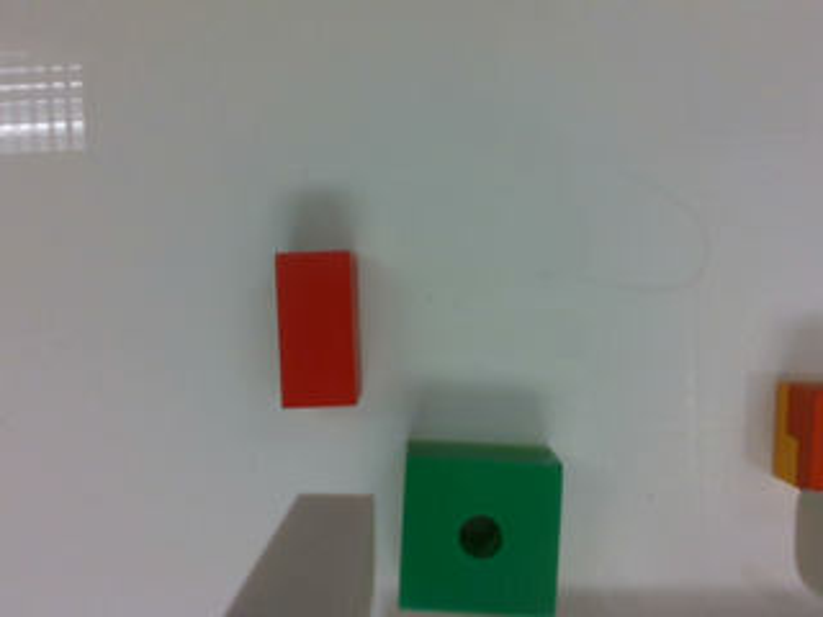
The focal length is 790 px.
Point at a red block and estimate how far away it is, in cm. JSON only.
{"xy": [317, 327], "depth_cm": 29.8}
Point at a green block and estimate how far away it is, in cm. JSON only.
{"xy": [484, 502], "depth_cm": 30.3}
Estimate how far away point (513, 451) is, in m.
0.32
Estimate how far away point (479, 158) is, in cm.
32.2
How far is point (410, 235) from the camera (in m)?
0.32
